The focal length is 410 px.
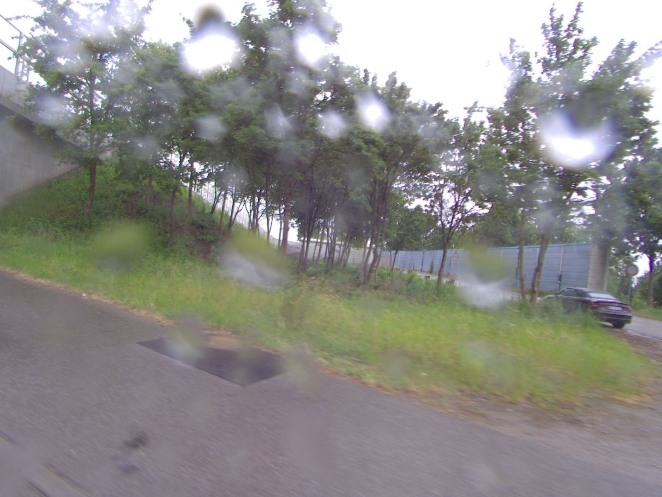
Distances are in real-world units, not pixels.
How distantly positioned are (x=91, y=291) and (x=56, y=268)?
3.22 m

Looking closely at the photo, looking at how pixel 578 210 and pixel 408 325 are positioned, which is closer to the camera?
pixel 408 325

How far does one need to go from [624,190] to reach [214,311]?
458 inches

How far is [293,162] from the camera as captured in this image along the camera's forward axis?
10974 mm

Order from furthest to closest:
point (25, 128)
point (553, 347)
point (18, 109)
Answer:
point (25, 128) → point (18, 109) → point (553, 347)

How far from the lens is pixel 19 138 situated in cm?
2135

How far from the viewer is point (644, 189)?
1137 cm

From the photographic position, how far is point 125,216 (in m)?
21.5

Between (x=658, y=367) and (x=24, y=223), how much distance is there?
23154 mm

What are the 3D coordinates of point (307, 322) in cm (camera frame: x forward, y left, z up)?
(699, 41, -123)

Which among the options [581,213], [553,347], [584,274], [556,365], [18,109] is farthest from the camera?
[584,274]

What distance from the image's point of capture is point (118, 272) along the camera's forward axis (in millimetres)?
11147

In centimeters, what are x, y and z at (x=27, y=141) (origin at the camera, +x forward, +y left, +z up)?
(2189, 1655, 558)

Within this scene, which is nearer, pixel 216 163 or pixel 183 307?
pixel 183 307

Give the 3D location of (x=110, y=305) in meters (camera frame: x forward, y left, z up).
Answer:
(7.34, 4.04, -1.01)

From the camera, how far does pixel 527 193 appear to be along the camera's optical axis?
12.1 metres

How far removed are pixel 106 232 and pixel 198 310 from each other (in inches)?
579

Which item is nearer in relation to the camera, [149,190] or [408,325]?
[408,325]

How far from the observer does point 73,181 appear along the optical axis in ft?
77.0

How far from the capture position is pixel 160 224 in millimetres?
22123

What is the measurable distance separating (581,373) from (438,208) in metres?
21.4

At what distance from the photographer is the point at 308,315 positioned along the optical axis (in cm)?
725

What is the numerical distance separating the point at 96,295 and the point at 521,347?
7.75m
